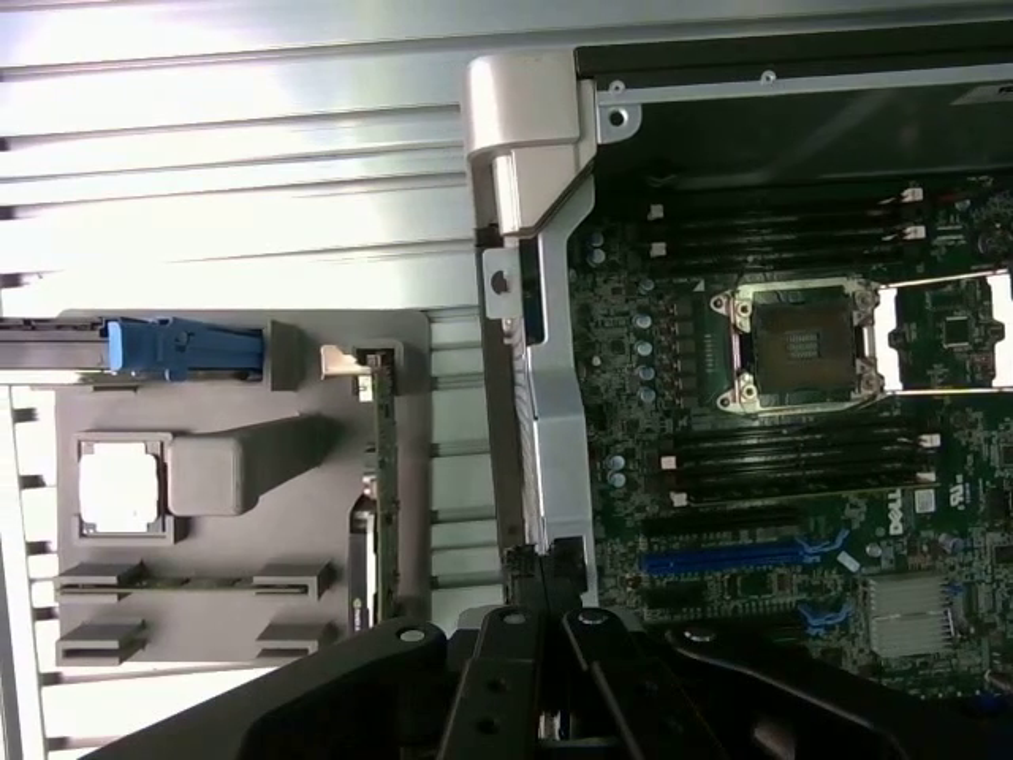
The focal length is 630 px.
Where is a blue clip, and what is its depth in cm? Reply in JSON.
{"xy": [170, 347], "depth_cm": 23.0}
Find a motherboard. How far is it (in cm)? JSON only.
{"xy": [793, 352], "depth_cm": 35.1}
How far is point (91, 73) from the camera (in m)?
0.361
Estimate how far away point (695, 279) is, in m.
0.350
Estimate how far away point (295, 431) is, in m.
0.314
